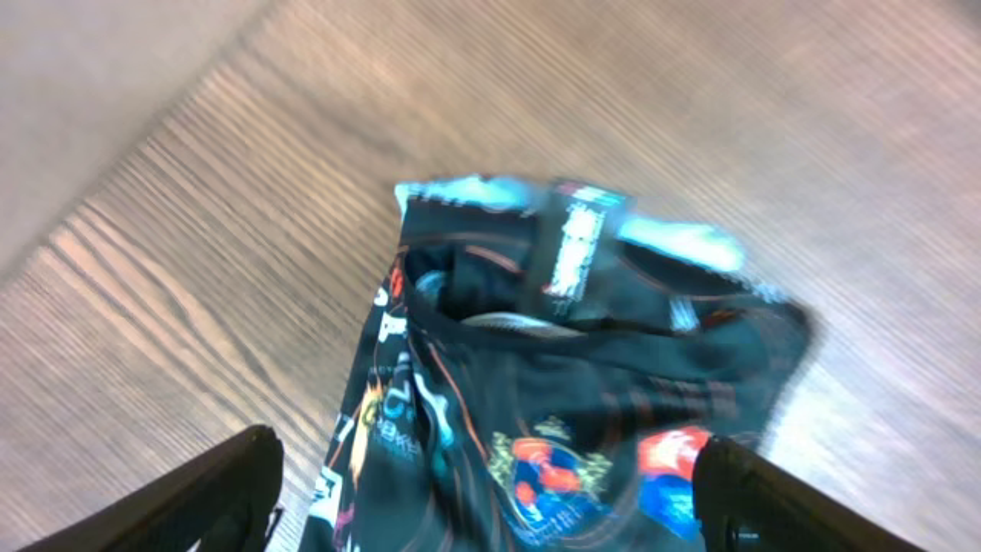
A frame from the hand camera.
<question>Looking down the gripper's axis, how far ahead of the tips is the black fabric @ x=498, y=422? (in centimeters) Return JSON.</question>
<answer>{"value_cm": 6.6}</answer>
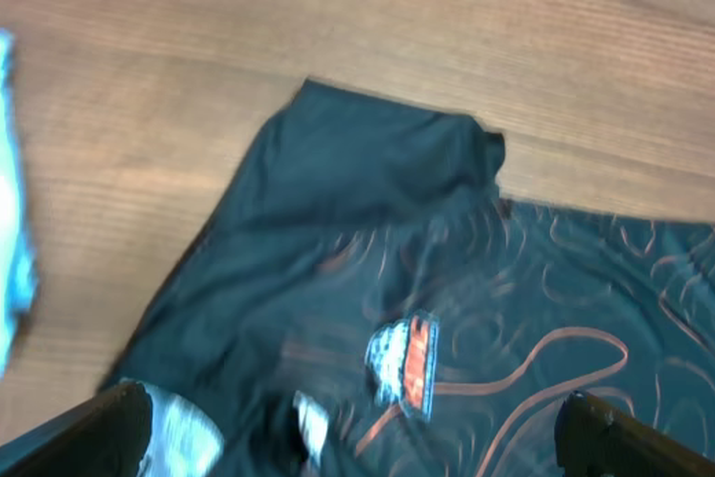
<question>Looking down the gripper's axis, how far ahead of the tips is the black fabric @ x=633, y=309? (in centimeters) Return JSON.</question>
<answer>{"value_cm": 25.3}</answer>
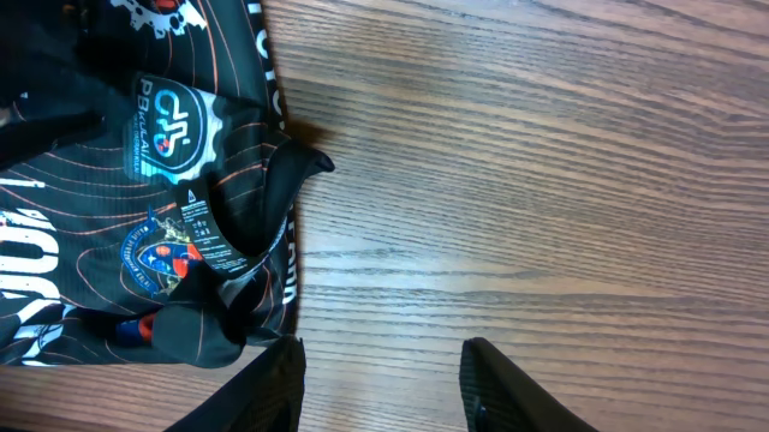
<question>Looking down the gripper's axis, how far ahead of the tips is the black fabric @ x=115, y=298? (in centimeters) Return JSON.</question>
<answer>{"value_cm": 8.9}</answer>
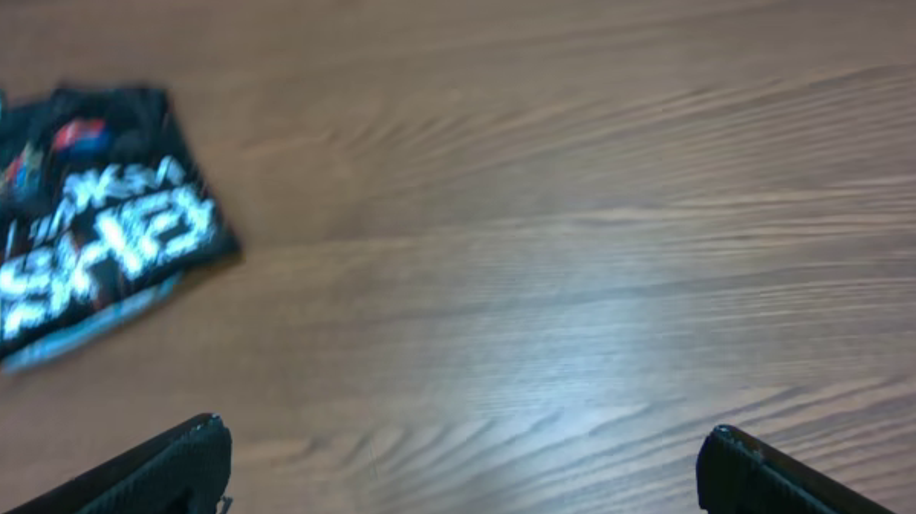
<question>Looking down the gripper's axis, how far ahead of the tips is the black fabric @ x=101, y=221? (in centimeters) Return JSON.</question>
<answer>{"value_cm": 27.0}</answer>
